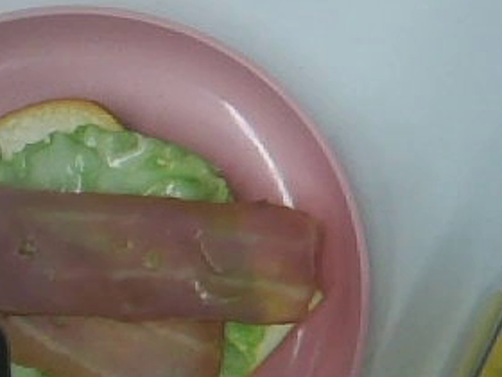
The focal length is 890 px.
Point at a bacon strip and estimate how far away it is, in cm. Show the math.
Pixel: (27, 250)
Edge pixels: (127, 319), (135, 195)
Apparent size = √((135 − 127)² + (319 − 195)²) = 124 px
True size ≈ 4.3 cm
Distance = focal length × true size ÷ apparent size = 890 × 4.3 ÷ 124 = 30.9 cm
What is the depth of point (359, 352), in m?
0.325
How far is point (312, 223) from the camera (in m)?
0.333
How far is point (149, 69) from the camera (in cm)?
34.9
